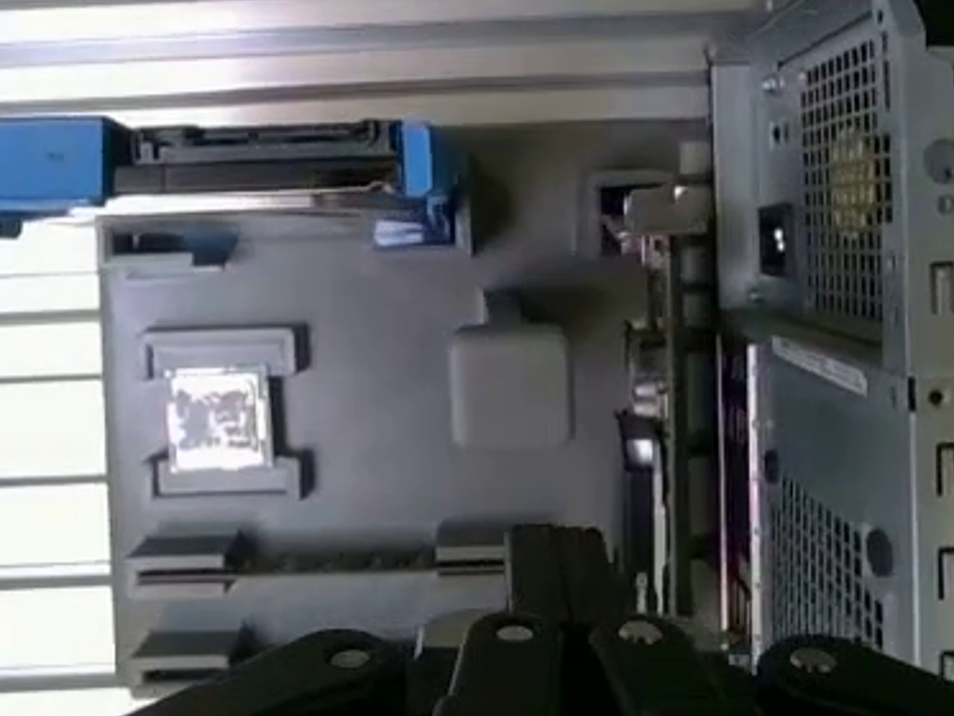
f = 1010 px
- Before the grasp: does the square silver processor chip fit within a 2 cm grip aperture?
= Nope.
- depth of the square silver processor chip
Measure in cm. Number only.
= 36.0
